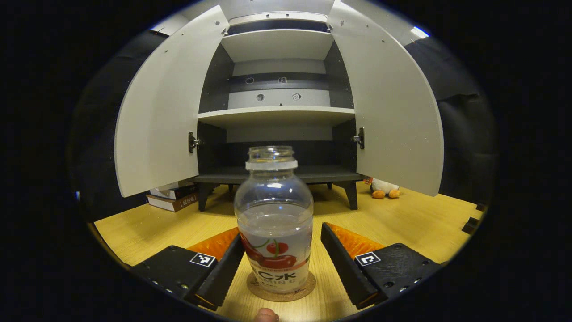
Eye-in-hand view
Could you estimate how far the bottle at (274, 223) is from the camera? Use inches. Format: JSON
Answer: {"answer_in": 3.6}
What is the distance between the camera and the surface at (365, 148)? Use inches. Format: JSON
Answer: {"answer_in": 12.3}
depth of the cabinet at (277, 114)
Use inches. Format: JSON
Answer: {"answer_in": 14.4}
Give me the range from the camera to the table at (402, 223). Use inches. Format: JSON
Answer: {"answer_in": 9.8}
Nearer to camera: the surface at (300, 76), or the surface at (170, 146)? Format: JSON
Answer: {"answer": "surface at (170, 146)"}
